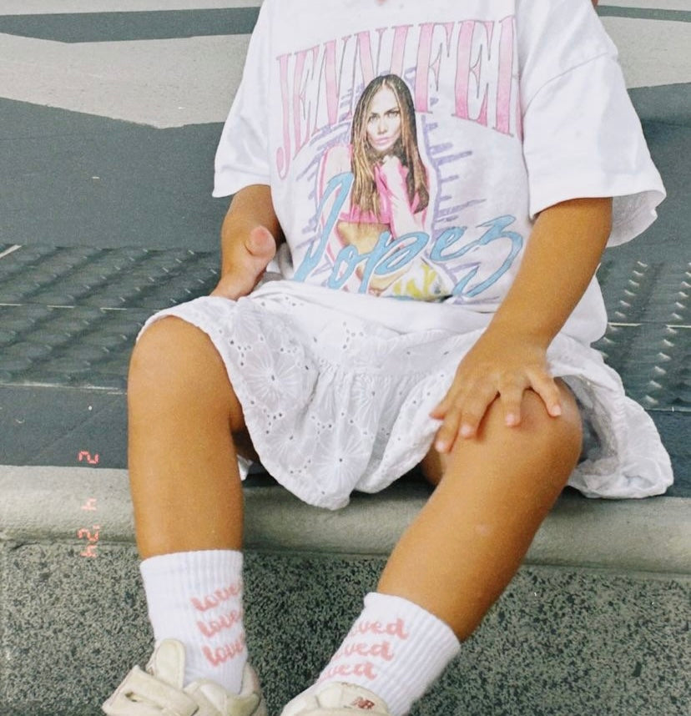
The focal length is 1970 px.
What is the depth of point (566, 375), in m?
1.32
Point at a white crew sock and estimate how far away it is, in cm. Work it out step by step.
Pixel: (200, 612)
Endpoints: (177, 553), (232, 692)
Size in the image = sqrt((232 - 177)^2 + (692 - 553)^2) = 149 px
Actual size ≈ 9.5 cm
Depth = focal length * actual size / size in the image = 1970 * 9.5 / 149 = 125.6 cm
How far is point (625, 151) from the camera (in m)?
1.34
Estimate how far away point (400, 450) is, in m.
1.30
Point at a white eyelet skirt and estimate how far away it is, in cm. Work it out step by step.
Pixel: (386, 394)
Endpoints: (144, 327), (666, 452)
Size in the image = sqrt((666 - 144)^2 + (452 - 327)^2) = 537 px
Actual size ≈ 36.3 cm
Depth = focal length * actual size / size in the image = 1970 * 36.3 / 537 = 133.2 cm
